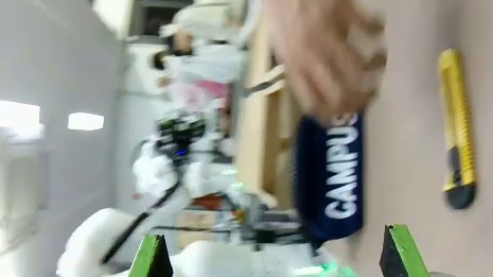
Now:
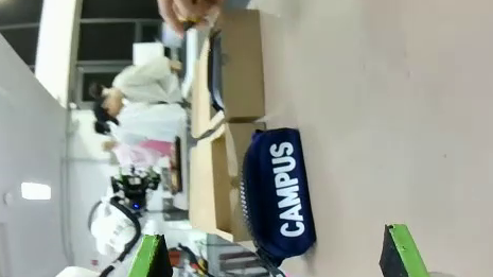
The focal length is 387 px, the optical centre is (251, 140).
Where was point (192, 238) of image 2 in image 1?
[234, 186]
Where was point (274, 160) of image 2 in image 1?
[330, 131]
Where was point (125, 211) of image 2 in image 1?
[167, 158]
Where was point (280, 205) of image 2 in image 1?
[329, 182]
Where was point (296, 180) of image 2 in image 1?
[351, 156]
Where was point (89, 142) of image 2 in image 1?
[144, 77]
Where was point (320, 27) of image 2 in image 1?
out of view
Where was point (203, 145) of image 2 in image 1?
[255, 100]
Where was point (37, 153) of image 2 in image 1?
[90, 84]
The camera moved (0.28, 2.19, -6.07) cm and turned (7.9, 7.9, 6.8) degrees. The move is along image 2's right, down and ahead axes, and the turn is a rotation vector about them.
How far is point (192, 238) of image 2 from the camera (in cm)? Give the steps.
In image 1: (234, 186)
Lens distortion: small
With the camera's turn undone = (234, 186) rotated by (-7.9, -7.9, -6.8) degrees = (188, 247)
Shift in y = 247 - 238 = 9 px, too small to triangulate
Estimated depth ≈ 246.7 cm
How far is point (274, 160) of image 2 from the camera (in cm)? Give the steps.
In image 1: (330, 131)
Lens distortion: small
With the camera's turn undone = (330, 131) rotated by (-7.9, -7.9, -6.8) degrees = (277, 178)
Shift in y = 178 - 160 = 18 px
Pixels from centre = 178 - 140 = 38 px
Depth = (focal length * move down - pixels from centre * move ahead) / shift = (387 * 2.19 - 38 * (-6.07)) / 18 = (847.53 - (-230.66)) / 18 = 1078.19 / 18 = 59.9 cm
